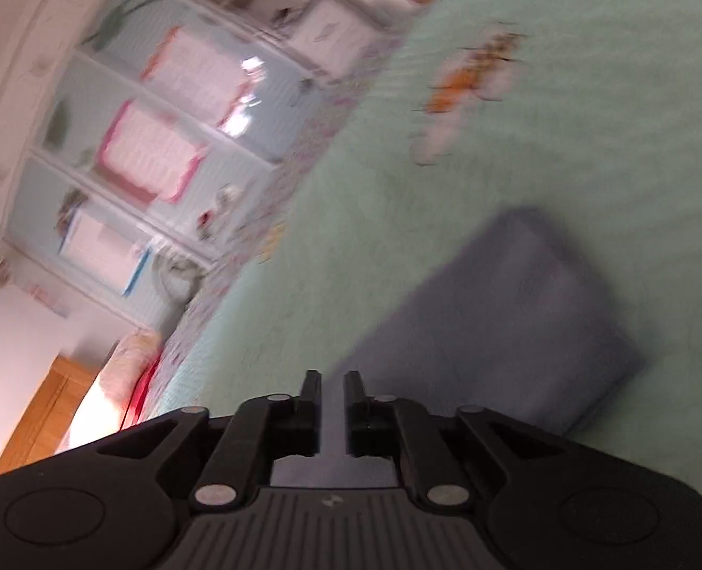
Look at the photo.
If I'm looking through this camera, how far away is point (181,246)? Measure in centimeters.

Roughly 230.1 centimeters.

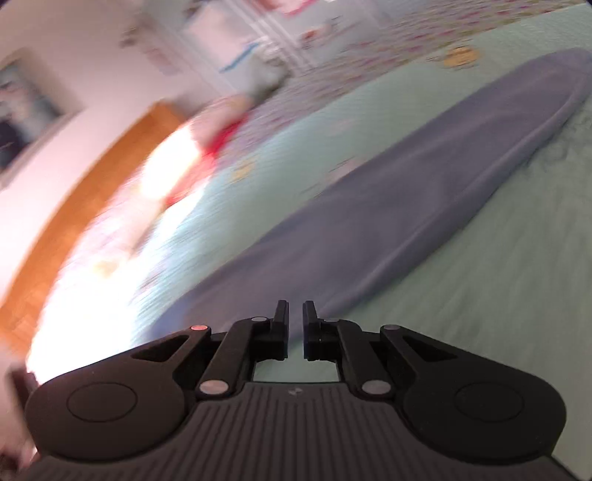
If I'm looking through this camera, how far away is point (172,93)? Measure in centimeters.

Roughly 177.2 centimeters.

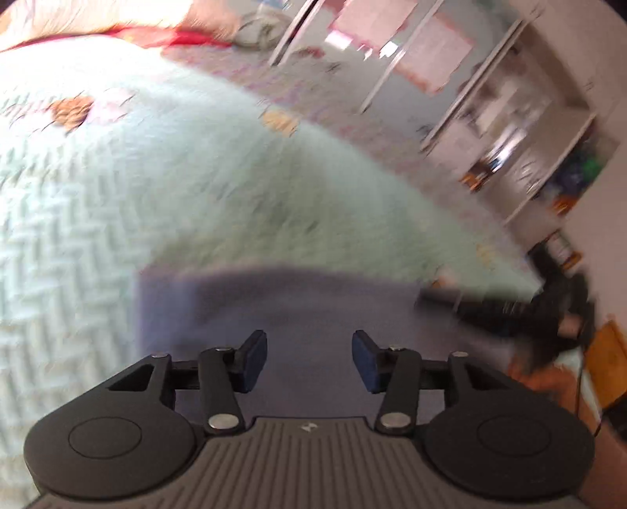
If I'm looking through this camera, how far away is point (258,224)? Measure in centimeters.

Roughly 25.2 centimeters.

